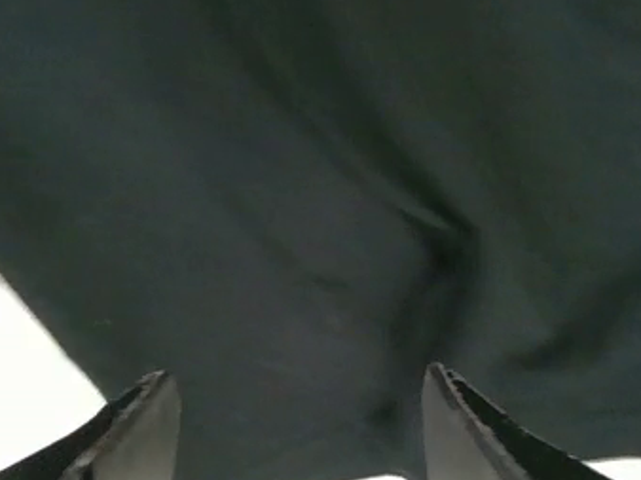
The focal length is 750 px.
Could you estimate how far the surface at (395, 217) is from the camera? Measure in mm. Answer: 218 mm
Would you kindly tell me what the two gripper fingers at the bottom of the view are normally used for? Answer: They are normally used for grasping and holding objects.
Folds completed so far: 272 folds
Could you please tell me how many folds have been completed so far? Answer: So far, 272 folds have been completed.
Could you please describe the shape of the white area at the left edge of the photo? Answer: Roughly triangular
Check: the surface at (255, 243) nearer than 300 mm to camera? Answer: yes
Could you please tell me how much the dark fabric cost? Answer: I'm sorry, but I can't tell the fabric's price from a photo.
